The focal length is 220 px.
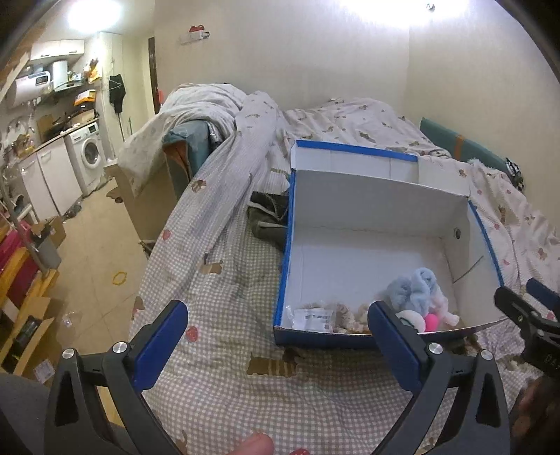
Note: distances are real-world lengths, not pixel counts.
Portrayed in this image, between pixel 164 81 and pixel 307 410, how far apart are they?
1.963 m

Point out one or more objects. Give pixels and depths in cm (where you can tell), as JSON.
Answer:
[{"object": "pink ball-like toy", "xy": [431, 322], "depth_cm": 23.7}, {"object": "open blue-and-white cardboard box", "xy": [368, 217], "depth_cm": 36.1}, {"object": "dark garment", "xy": [270, 214], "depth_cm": 44.9}, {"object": "light-blue plush", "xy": [417, 285], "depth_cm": 25.5}, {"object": "washing machine", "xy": [88, 154]}]

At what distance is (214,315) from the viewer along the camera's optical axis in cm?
29.6

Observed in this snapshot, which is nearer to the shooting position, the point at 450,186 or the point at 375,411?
the point at 375,411

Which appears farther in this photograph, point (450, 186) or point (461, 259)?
point (450, 186)

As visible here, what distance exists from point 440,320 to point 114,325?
45.63 inches

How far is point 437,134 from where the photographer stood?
1072 millimetres

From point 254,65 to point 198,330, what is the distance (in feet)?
5.564

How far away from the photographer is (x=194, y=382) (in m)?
0.214

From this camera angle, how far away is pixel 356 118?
1088mm

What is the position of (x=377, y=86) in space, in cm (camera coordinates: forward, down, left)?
(132.8, -126.0, -82.8)

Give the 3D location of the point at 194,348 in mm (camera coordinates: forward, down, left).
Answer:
(256, 152, 116)

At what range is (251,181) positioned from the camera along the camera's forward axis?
578 millimetres

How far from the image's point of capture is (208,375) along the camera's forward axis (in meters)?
0.228

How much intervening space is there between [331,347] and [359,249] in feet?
0.611

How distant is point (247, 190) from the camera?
551 millimetres

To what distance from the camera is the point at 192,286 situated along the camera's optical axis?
33.8 cm
